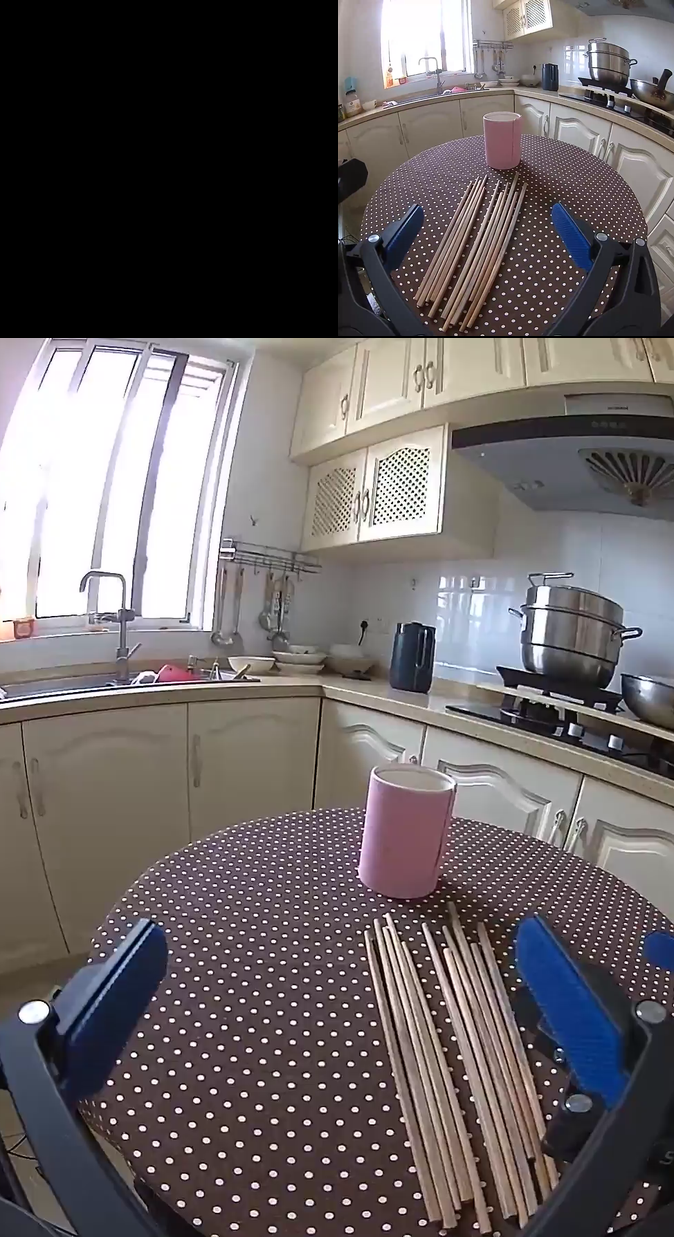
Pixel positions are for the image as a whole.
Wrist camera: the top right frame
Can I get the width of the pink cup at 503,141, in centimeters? 8
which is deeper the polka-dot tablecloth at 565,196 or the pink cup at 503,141 pink cup
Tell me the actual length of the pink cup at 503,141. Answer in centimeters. 14
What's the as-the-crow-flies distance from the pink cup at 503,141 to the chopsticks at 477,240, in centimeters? 20
